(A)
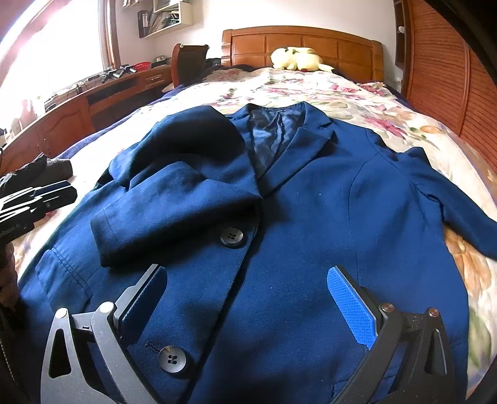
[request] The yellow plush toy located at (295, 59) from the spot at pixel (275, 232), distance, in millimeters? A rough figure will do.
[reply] 1420 millimeters
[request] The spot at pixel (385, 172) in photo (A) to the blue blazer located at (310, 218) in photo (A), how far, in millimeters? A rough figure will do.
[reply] 146 millimeters
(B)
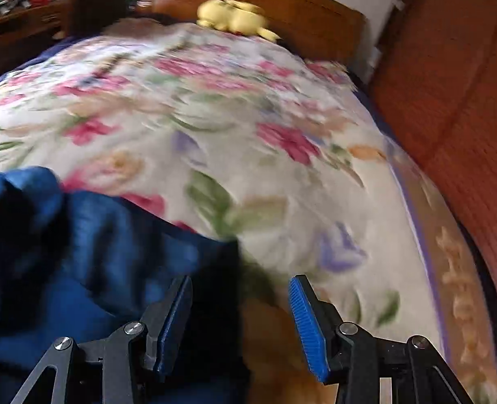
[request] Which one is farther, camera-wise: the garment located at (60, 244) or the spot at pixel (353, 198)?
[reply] The spot at pixel (353, 198)
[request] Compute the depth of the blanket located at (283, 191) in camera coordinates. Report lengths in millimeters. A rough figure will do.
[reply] 396 millimeters
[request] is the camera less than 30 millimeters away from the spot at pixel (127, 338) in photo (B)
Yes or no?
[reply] No
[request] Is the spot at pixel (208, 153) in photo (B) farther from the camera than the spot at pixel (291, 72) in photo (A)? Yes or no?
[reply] No
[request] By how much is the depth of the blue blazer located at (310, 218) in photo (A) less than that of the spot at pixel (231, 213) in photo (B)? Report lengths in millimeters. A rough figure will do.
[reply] 161 millimeters
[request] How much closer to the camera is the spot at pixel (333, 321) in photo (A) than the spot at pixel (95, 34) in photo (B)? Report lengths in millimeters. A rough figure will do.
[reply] 821 millimeters
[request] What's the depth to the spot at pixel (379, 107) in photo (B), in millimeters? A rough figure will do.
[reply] 1102 millimeters
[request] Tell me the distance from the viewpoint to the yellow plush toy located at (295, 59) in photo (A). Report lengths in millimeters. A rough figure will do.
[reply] 1012 millimeters
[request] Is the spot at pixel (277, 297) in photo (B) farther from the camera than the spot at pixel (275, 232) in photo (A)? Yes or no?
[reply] Yes
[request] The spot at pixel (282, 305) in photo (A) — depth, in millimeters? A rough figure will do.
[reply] 115 millimeters
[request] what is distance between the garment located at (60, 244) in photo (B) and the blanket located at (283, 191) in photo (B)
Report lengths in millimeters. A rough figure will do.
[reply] 323 millimeters
